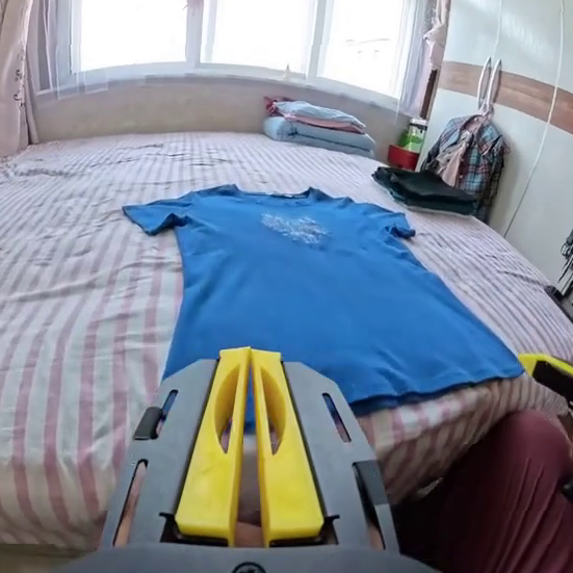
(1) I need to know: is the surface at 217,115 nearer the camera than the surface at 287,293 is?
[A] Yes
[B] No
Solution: [B]
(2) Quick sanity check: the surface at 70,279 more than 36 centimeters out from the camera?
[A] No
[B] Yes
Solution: [B]
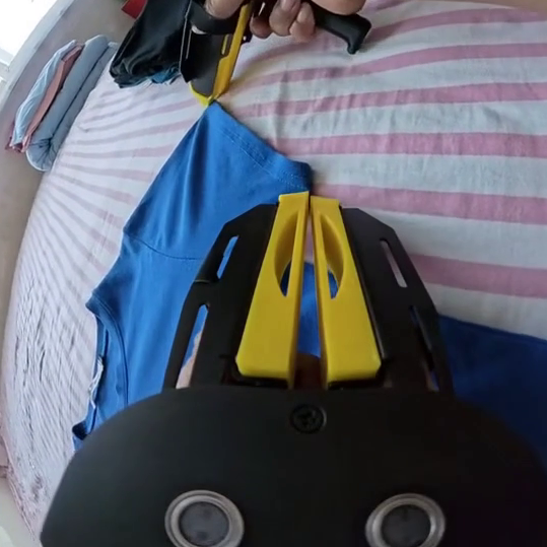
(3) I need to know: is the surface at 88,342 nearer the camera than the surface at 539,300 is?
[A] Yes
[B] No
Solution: [B]
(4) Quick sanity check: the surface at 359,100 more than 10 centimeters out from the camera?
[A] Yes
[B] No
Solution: [A]
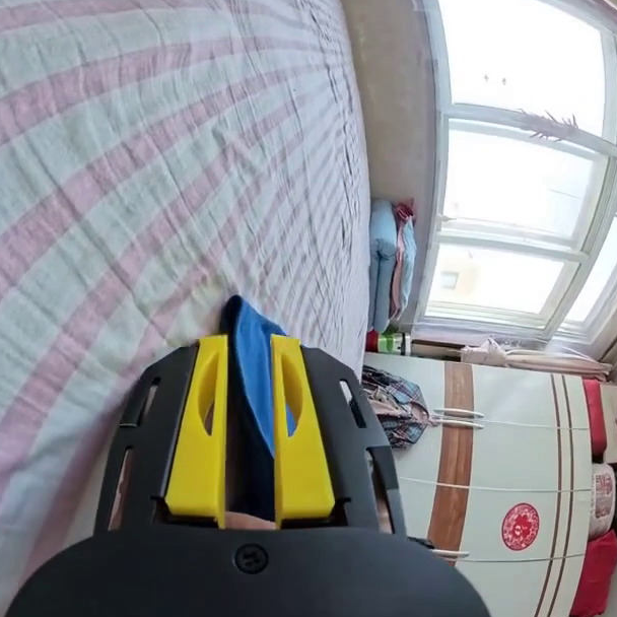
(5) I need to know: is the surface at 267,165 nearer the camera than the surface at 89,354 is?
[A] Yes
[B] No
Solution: [B]
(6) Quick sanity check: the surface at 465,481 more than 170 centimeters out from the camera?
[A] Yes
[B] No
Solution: [A]
